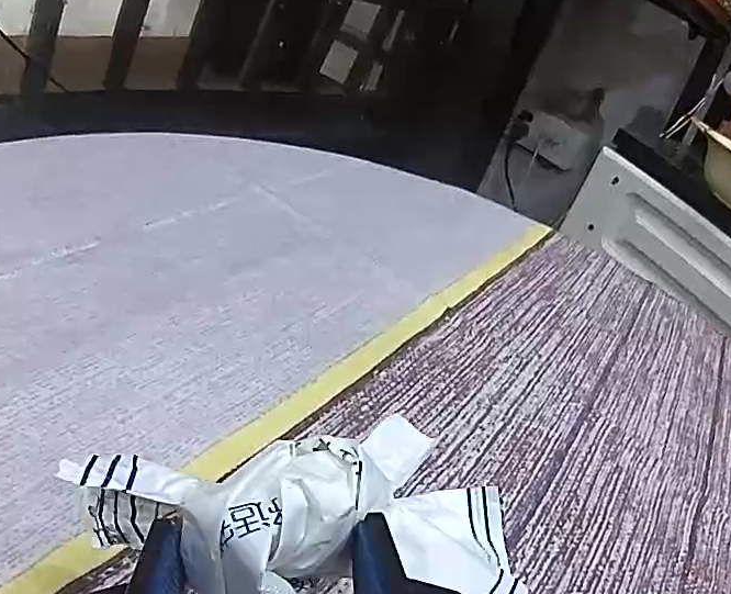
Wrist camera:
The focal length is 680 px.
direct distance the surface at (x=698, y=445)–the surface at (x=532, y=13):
1157 mm.
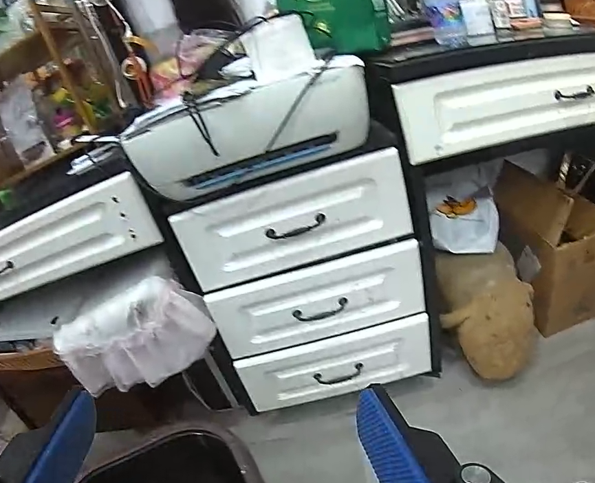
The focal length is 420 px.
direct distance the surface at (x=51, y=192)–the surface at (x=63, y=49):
377 mm.
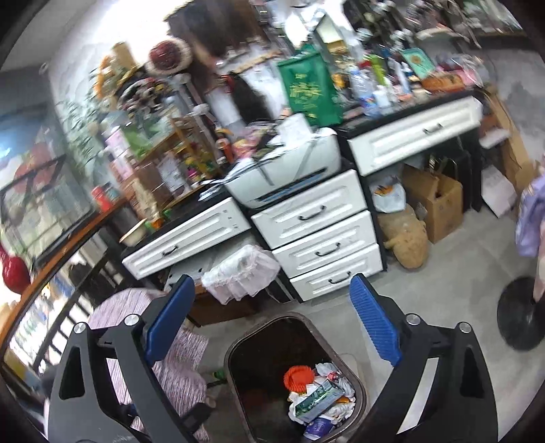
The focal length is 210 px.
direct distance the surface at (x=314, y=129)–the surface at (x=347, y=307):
804 mm.
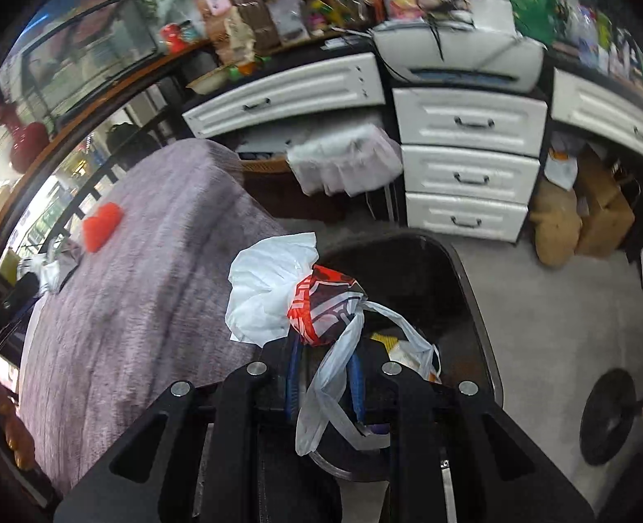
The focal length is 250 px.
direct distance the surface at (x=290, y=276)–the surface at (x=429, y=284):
314 mm.
